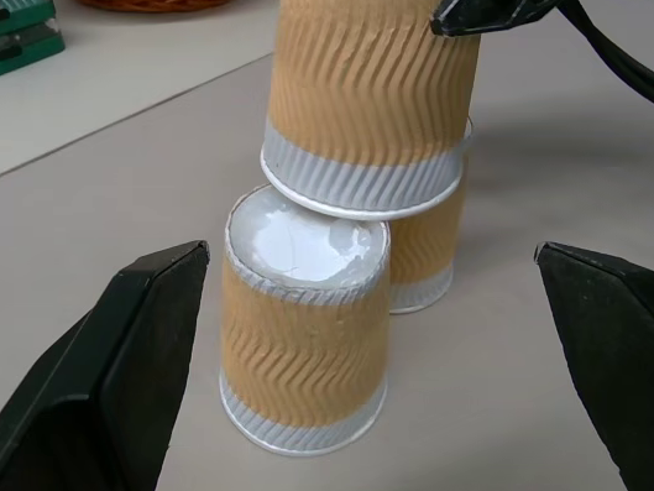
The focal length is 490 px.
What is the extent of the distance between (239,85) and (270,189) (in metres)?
0.246

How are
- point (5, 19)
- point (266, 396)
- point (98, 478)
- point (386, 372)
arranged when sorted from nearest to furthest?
point (98, 478) → point (266, 396) → point (386, 372) → point (5, 19)

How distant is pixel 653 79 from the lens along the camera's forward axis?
0.213 metres

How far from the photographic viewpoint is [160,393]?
76 mm

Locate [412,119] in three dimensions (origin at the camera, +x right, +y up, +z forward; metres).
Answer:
(0.023, 0.035, 0.134)

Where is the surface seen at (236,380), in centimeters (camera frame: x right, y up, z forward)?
(-3.1, -4.7, 17.2)

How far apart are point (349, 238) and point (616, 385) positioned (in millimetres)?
84

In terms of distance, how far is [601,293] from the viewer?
0.080m

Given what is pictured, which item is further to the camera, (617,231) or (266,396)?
(617,231)

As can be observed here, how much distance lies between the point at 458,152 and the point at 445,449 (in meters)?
0.108

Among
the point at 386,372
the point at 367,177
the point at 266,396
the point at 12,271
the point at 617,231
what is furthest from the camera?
the point at 617,231

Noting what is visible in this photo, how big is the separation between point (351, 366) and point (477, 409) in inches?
2.56

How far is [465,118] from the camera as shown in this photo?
146 millimetres

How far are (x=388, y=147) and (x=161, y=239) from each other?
15.9cm

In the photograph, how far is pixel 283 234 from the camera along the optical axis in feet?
0.484

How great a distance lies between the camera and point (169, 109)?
35.1 centimetres

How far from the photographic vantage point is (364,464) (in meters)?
0.176

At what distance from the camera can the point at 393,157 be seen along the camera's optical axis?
13.9cm

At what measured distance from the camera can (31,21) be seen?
383 millimetres

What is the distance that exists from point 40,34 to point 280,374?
0.390m

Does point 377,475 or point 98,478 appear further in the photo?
point 377,475

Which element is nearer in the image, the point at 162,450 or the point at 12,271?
the point at 162,450

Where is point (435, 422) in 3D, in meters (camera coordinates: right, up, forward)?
(0.041, -0.068, 0.188)
